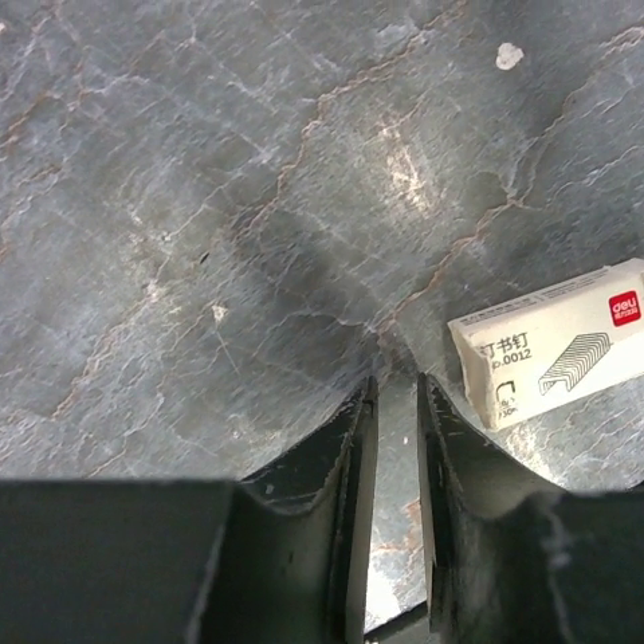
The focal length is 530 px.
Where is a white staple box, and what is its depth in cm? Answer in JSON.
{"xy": [562, 342], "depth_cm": 14.2}
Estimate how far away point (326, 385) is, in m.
0.15
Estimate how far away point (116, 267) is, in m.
0.13
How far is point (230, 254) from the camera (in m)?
0.13
